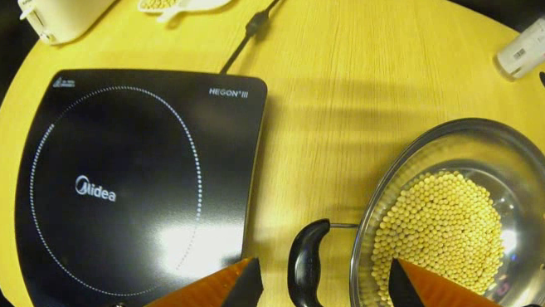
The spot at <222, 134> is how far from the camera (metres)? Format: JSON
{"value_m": 0.203}

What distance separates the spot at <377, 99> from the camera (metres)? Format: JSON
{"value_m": 0.264}

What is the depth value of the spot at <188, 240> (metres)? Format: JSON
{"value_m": 0.179}

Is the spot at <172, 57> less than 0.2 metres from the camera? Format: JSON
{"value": false}

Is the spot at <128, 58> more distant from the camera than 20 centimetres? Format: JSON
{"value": true}

